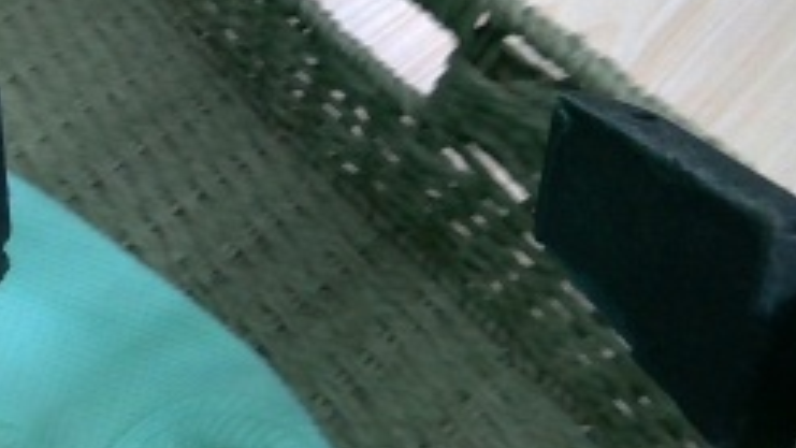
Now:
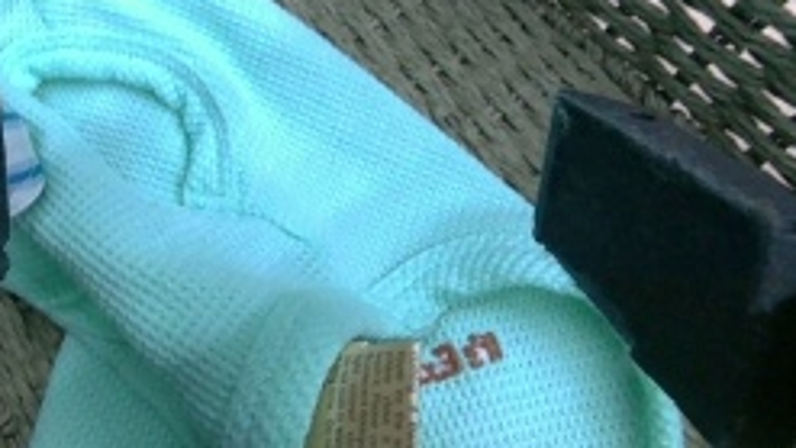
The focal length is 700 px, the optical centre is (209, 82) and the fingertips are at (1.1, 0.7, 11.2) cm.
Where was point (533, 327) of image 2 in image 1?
out of view
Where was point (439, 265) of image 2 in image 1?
[158, 433]
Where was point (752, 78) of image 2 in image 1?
[438, 211]
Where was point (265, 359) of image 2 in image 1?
out of view
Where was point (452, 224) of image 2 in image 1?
[174, 384]
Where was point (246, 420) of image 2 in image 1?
out of view
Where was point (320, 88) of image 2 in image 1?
[42, 254]
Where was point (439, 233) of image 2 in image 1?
[161, 396]
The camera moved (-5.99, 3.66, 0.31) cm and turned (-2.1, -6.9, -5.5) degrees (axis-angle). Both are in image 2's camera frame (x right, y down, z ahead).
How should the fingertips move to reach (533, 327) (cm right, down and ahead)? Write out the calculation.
Same point in image 1: out of view, so can't triangulate
Depth ≈ 17.2 cm
Right of the camera = (x − centre x) × depth ÷ focal length = (533 − 209) × 17.2 ÷ 700 = 8.0 cm
Down from the camera = (y − centre y) × depth ÷ focal length = (327 − 82) × 17.2 ÷ 700 = 6.0 cm
Offset = (right, down, depth) − fingertips = (8.0, 6.0, 17.2) − (1.1, 0.7, 11.2) = (6.9, 5.3, 6.0) cm
Would closing now pinch that exact spot? no
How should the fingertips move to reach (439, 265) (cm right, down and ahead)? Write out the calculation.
Same point in image 1: (158, 433)
Lens distortion: small
Without the rotation = (158, 433) rotated by (2.1, 6.9, 5.5) degrees = (211, 398)
Shift in x = 211 − 439 = -228 px
Pixels from centre = 211 − 209 = 2 px
Depth = (focal length × move right − pixels from centre × move ahead) ÷ shift = (700 × (-5.99) − 2 × 0.31) ÷ (-228) = (-4193 − 0.62) ÷ (-228) = -4193.62 ÷ (-228) = 18.4 cm
Right of the camera = (x − centre x) × depth ÷ focal length = (439 − 209) × 18.4 ÷ 700 = 6.0 cm
Down from the camera = (y − centre y) × depth ÷ focal length = (265 − 82) × 18.4 ÷ 700 = 4.8 cm
Offset = (right, down, depth) − fingertips = (6.0, 4.8, 18.4) − (1.1, 0.7, 11.2) = (4.9, 4.1, 7.2) cm
Would closing now pinch that exact spot? no
